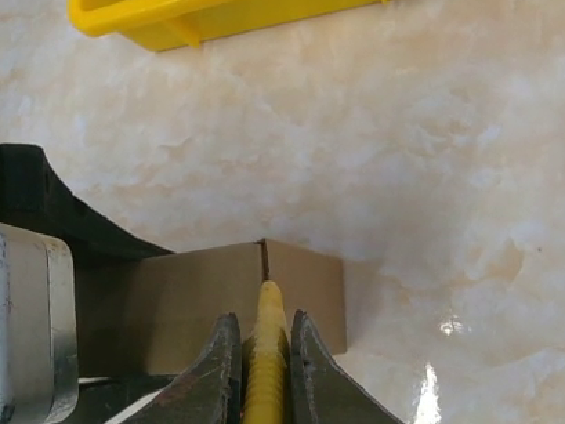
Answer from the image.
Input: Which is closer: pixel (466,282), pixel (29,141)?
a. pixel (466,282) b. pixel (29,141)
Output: a.
